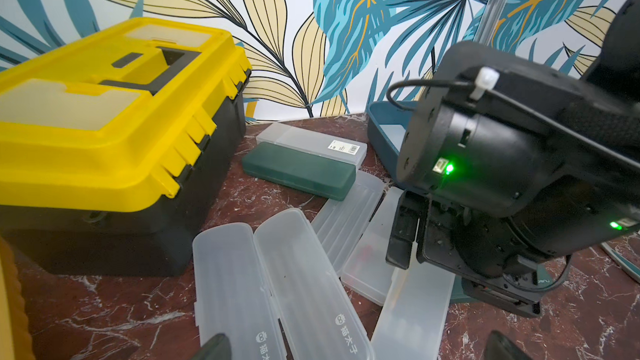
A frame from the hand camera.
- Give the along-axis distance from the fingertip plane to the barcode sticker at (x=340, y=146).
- 422mm
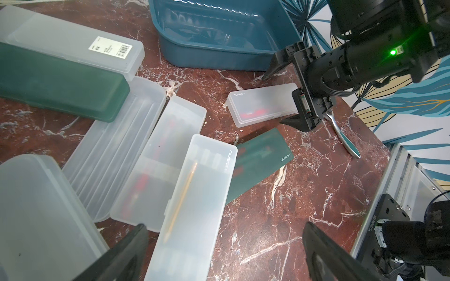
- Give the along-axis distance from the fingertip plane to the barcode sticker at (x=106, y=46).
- 234mm
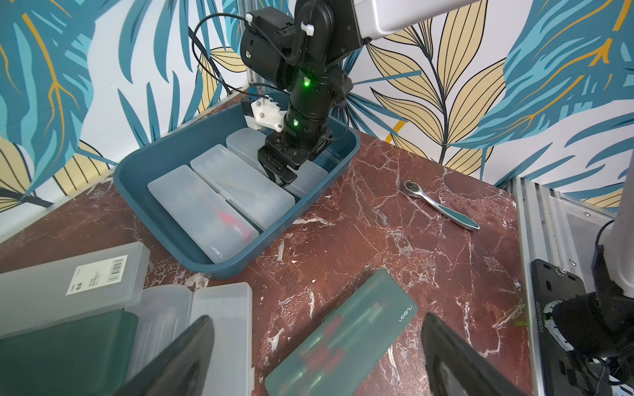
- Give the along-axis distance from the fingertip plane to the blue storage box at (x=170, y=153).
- 308mm
